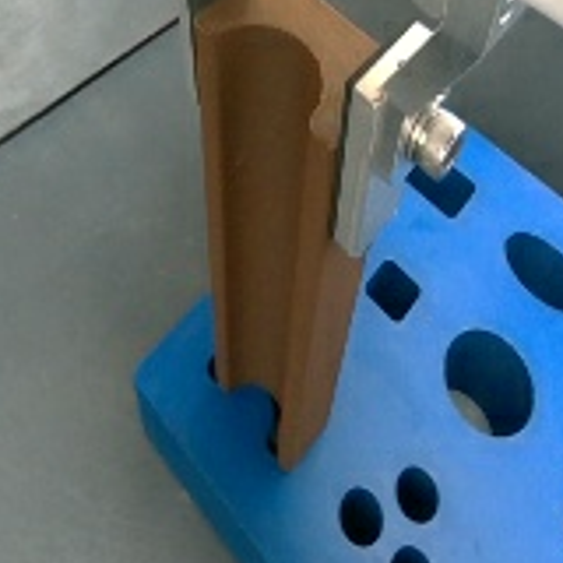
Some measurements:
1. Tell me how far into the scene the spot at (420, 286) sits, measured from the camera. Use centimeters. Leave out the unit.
28.8
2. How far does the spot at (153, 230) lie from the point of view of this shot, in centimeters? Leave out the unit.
35.2
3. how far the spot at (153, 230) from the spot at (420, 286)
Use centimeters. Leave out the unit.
17.0
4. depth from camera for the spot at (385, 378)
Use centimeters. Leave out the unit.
26.4
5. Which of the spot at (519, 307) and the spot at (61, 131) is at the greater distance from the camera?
spot at (61, 131)
